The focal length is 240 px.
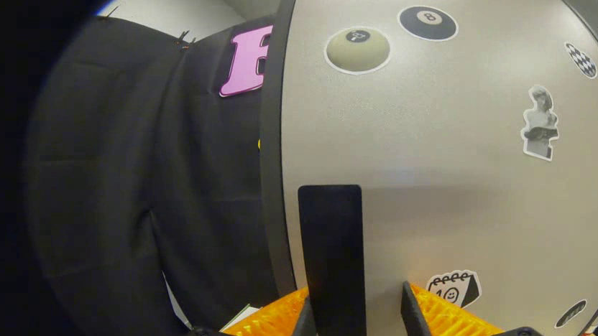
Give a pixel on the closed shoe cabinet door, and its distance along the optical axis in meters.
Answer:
(463,198), 0.113 meters

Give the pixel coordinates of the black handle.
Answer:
(333, 270)

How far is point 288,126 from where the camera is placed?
145 millimetres

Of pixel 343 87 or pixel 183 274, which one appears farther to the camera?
pixel 183 274

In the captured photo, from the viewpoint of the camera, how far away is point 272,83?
0.150 m

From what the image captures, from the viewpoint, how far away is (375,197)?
127mm

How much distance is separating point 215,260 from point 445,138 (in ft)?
2.595

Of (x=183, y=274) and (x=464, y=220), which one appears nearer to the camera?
(x=464, y=220)

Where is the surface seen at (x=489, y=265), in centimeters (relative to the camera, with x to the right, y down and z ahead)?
(12.2, 7.4, 10.5)

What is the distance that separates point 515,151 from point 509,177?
21mm

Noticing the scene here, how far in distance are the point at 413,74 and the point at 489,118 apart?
5.9cm

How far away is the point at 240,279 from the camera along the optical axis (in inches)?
26.29

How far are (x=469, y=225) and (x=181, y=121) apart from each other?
945 millimetres

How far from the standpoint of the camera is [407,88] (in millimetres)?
125

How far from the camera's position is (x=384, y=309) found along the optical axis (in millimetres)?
122

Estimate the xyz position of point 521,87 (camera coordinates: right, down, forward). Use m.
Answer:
(0.148, -0.075, 0.102)

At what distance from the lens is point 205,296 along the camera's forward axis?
0.727 meters

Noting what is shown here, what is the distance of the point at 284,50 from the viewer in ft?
0.494
